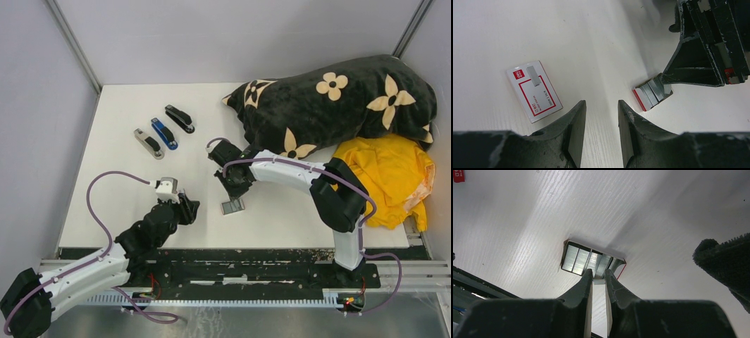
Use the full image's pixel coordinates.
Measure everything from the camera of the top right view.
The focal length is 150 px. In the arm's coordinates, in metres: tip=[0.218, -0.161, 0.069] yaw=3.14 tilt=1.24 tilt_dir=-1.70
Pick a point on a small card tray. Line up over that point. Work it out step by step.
Small card tray: at (638, 99)
Spot straight below the gripper: (586, 112)
Gap right in the image ≈ 0.082 m
Gap up in the image ≈ 0.022 m
Image right, in the arm's axes = (cos(yaw), sin(yaw)) = (cos(3.14), sin(3.14)) = (-1.000, 0.002)
Image up, in the arm's axes = (-sin(yaw), cos(yaw)) = (-0.002, -1.000)
Move = gap right × image right + gap up × image up = 0.082 × (-1.000, 0.002) + 0.022 × (-0.002, -1.000) = (-0.082, -0.022) m
New position = tip + move = (0.218, -0.161) + (-0.082, -0.022) = (0.136, -0.183) m
Length of the move = √((-0.082)² + (-0.022)²) = 0.085 m
Already lined up (within 0.02 m)? 0.085 ≥ 0.02, so no
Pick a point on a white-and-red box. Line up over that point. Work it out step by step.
White-and-red box: at (534, 92)
Spot straight below the gripper: (586, 112)
Gap right in the image ≈ -0.066 m
Gap up in the image ≈ 0.019 m
Image right, in the arm's axes = (cos(yaw), sin(yaw)) = (cos(3.14), sin(3.14)) = (-1.000, 0.002)
Image up, in the arm's axes = (-sin(yaw), cos(yaw)) = (-0.002, -1.000)
Move = gap right × image right + gap up × image up = -0.066 × (-1.000, 0.002) + 0.019 × (-0.002, -1.000) = (0.066, -0.019) m
New position = tip + move = (0.218, -0.161) + (0.066, -0.019) = (0.284, -0.180) m
Length of the move = √(0.066² + (-0.019)²) = 0.069 m
Already lined up (within 0.02 m)? 0.069 ≥ 0.02, so no
